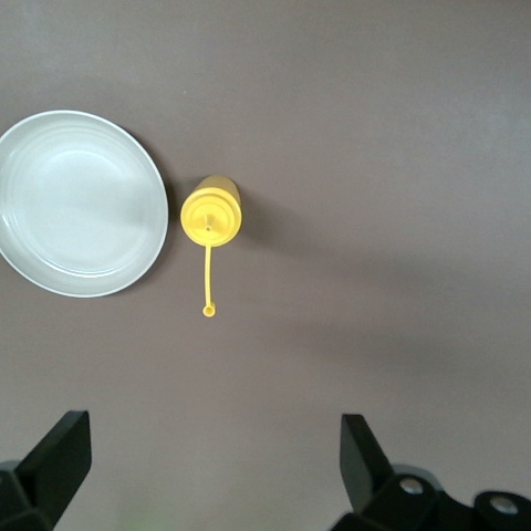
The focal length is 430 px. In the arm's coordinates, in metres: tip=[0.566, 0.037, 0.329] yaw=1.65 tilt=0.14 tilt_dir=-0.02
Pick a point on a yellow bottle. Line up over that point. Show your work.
Yellow bottle: pixel (211, 212)
Where the gripper would land: (238, 246)
Error right in the picture ≈ -0.016 m
Error up in the picture ≈ 0.057 m
Picture right, in the arm's axes = (cos(yaw), sin(yaw)) = (cos(1.65), sin(1.65)) = (-0.079, 0.997)
Picture up, in the arm's axes = (-sin(yaw), cos(yaw)) = (-0.997, -0.079)
Move = error right × picture right + error up × picture up = -0.016 × (-0.079, 0.997) + 0.057 × (-0.997, -0.079) = (-0.056, -0.020) m
Goal = tip + move = (0.566, 0.037) + (-0.056, -0.020) = (0.510, 0.017) m
Distance to move = √((-0.056)² + (-0.020)²) = 0.059 m
Lined up already (within 0.02 m)? 0.059 ≥ 0.02, so no
